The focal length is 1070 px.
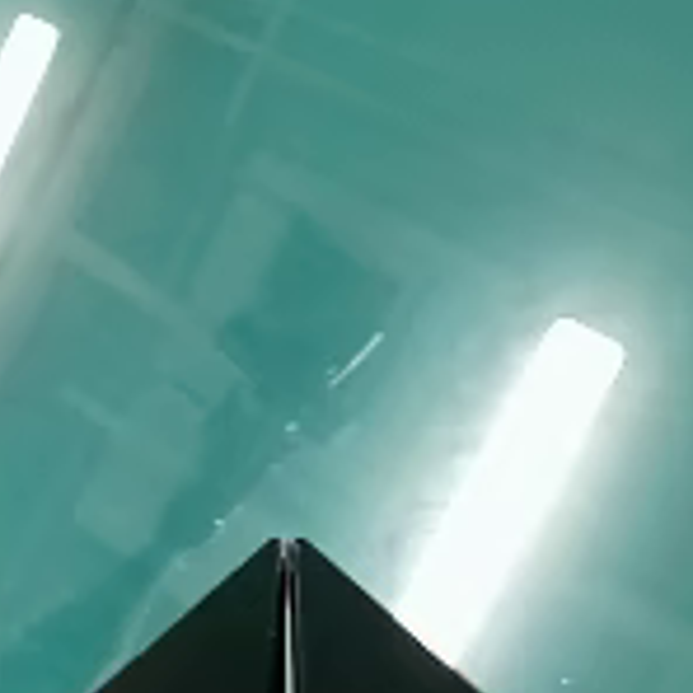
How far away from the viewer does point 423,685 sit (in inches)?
4.64

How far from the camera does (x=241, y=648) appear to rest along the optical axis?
12.4cm

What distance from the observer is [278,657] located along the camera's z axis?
125 mm

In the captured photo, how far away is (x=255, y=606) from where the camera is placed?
0.453ft

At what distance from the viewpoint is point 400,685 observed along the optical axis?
0.117m

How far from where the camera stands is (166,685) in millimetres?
111
